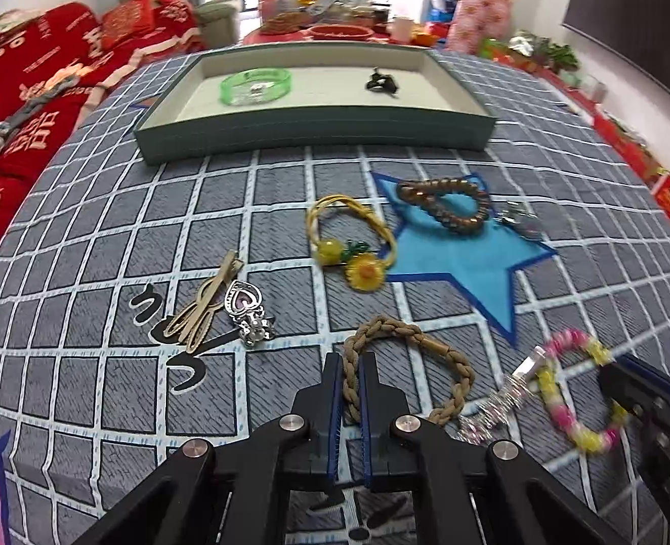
> Compare the depth of the beige clip at column 207, row 305 and the green tray at column 308, row 130. Which is farther? Answer in a sentence.
Of the beige clip at column 207, row 305 and the green tray at column 308, row 130, the camera is farther from the green tray.
> What's the distance between the silver heart earring at column 247, row 305 and pixel column 559, row 317? Answer in a sentence.
Measured point to point, the silver heart earring at column 247, row 305 and pixel column 559, row 317 are 6.7 inches apart.
> Report the depth value at the black clip at column 381, row 82. Answer in a sentence.
The black clip at column 381, row 82 lies at roughly 11.1 inches from the camera.
> Looking at this photo, is pixel column 224, row 164 or the silver star clip at column 500, row 401 farther from where the picture was taken? Answer in a sentence.
Between pixel column 224, row 164 and the silver star clip at column 500, row 401, the greater distance from the camera belongs to pixel column 224, row 164.
